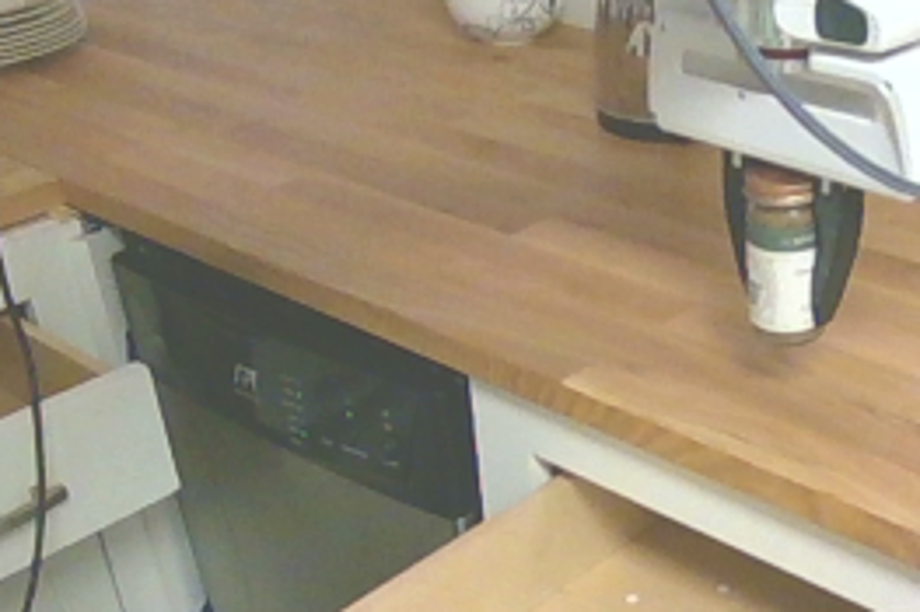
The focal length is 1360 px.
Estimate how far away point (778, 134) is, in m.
0.751
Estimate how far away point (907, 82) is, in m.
0.671
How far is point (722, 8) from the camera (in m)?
0.709
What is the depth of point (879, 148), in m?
0.705
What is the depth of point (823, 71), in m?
0.709
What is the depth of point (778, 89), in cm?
74.1
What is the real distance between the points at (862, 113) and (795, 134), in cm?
4.9
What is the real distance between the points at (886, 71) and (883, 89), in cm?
1.3
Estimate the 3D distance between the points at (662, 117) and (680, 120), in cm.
1.5
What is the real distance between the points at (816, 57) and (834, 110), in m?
0.032
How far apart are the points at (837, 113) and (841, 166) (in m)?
0.028
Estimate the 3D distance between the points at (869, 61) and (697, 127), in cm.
14.3
